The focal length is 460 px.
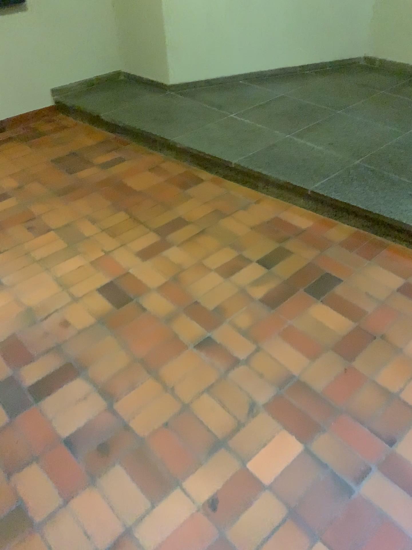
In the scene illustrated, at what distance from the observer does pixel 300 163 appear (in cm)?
284

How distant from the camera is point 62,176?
10.4 feet

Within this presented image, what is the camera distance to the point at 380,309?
81.1 inches

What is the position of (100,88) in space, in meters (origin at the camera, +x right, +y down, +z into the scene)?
(-0.92, -1.59, 4.02)

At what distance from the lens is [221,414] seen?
169 cm

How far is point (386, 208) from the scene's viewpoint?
243 centimetres

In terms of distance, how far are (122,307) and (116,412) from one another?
566mm

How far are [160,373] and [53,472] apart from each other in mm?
518

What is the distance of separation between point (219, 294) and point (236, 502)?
3.16ft

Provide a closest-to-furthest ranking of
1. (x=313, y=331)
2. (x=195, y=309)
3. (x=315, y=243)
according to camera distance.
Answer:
(x=313, y=331), (x=195, y=309), (x=315, y=243)

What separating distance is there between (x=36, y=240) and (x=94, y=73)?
83.9 inches

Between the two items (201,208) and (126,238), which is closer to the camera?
(126,238)

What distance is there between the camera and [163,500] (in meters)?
1.46

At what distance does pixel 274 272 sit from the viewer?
90.1 inches

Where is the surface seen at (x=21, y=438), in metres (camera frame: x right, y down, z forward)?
(-0.66, 0.61, 1.65)

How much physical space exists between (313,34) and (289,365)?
3.32m

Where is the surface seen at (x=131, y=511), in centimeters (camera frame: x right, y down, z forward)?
(-23, 76, 143)

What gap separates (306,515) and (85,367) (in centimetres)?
99

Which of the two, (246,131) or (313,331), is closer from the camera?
(313,331)

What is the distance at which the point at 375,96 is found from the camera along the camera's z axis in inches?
144

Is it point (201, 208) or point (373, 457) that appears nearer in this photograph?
point (373, 457)

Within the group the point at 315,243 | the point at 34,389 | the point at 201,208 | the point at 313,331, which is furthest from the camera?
the point at 201,208

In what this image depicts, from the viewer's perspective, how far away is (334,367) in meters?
1.83
